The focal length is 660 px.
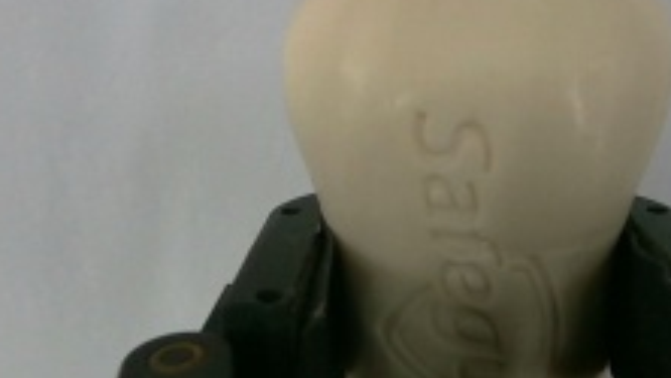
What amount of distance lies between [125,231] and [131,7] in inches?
2.18

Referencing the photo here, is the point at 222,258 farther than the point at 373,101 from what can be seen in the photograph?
Yes

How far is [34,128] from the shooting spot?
0.552 feet

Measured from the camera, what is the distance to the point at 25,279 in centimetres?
18.0

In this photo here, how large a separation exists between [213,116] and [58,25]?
0.041 m

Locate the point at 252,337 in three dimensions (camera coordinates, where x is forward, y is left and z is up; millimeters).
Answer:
(69, 8, -15)

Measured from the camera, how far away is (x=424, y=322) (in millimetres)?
77

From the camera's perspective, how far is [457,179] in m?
0.069

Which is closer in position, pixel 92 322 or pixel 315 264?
pixel 315 264

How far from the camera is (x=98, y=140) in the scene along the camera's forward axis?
0.167m

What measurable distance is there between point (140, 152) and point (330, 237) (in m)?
0.096

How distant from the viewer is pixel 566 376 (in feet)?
0.260

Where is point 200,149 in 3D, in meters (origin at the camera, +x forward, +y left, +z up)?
(0.165, 0.032, 0.010)

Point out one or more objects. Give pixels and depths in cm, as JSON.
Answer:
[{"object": "soap bar", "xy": [482, 243], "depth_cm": 7.1}]

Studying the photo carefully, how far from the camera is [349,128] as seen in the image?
7.2cm

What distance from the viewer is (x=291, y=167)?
0.538 feet

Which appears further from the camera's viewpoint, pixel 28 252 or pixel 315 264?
pixel 28 252
